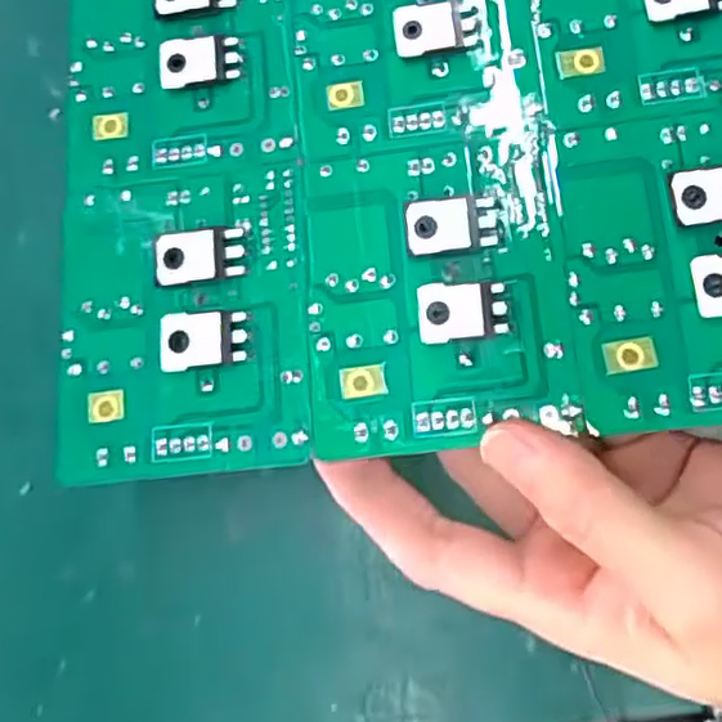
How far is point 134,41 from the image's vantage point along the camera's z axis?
0.244 meters

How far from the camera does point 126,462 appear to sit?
0.239 m

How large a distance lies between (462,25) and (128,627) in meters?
0.218

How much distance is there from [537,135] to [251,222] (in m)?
0.086

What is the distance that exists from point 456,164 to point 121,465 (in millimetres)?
123

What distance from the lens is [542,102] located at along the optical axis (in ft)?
0.704

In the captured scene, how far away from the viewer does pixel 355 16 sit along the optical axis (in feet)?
0.750

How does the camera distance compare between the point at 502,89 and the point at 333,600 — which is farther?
the point at 333,600

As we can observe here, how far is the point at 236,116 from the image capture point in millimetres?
237

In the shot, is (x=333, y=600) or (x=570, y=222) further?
(x=333, y=600)

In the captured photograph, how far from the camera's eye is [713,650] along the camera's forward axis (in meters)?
0.188

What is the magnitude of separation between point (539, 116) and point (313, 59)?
7.1 cm

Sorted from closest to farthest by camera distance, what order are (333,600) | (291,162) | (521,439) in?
(521,439) → (291,162) → (333,600)

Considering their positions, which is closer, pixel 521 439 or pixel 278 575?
pixel 521 439

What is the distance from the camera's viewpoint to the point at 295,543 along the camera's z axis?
0.951 feet

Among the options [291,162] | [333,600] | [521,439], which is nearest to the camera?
[521,439]

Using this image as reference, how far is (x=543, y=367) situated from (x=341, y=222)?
0.069 m

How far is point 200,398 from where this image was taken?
0.776ft

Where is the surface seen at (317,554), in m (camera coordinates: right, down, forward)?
(-0.013, 0.060, 0.290)

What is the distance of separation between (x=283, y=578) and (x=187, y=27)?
0.589 ft

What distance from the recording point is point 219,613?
11.40 inches

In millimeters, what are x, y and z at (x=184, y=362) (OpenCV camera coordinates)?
(-47, -2, 233)

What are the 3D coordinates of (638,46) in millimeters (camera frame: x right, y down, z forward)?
(79, -88, 208)
